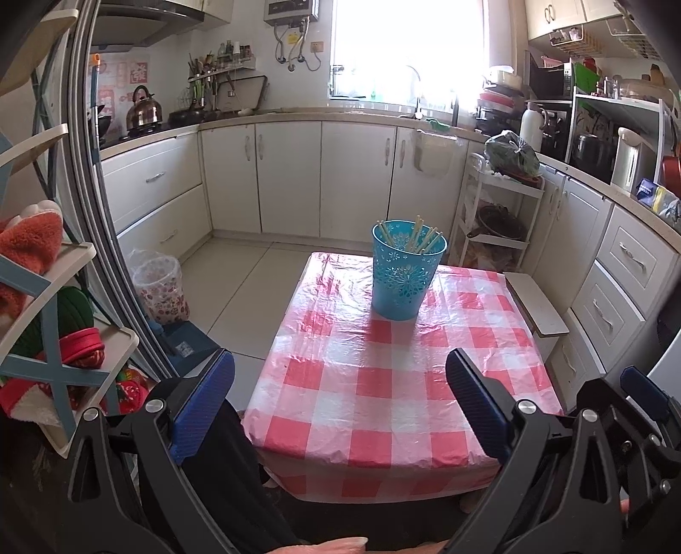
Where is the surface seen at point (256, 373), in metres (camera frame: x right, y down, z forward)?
(-0.290, 0.340, 0.852)

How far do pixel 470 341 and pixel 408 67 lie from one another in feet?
5.263

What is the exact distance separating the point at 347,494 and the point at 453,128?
54.86 inches

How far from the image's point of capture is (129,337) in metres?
0.310

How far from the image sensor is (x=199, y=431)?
72mm

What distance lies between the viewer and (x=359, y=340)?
0.451 m

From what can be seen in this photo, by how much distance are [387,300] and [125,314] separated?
1.945 ft

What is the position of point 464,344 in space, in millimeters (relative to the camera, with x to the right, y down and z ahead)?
(238, 128, 442)

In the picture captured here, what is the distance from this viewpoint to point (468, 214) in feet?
3.785

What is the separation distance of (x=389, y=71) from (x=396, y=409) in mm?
1916

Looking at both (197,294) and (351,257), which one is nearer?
(351,257)

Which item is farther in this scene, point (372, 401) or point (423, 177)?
point (423, 177)

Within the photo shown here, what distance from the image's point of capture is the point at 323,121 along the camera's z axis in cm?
113.3

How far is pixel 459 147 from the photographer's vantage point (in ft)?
3.280

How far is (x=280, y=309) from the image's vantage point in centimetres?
113.2

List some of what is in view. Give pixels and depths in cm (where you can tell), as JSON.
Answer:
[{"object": "counter", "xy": [611, 190]}, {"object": "blue cutwork holder", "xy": [404, 269], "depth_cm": 41.9}]

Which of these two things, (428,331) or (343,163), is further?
(343,163)

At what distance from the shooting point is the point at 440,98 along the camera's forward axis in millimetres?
1409
